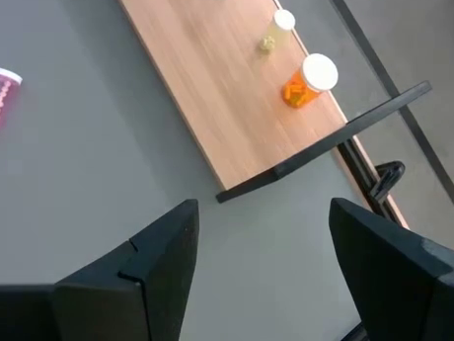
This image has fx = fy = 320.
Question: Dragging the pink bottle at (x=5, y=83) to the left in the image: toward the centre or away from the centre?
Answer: away from the centre

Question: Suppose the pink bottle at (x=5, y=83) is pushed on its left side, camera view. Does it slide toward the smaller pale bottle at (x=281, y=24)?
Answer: yes

